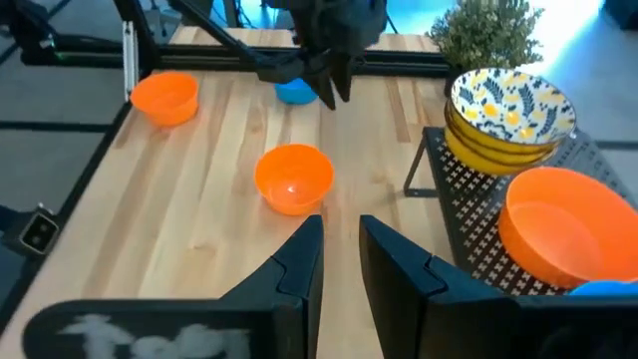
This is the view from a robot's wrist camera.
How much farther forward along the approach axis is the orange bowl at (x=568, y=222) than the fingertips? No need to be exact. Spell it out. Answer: eight inches
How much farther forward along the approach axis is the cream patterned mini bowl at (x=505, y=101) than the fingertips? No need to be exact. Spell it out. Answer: eleven inches
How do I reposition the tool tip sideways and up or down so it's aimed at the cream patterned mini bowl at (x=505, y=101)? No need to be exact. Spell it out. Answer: eight inches to the right and zero inches up
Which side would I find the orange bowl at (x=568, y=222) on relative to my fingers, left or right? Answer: right
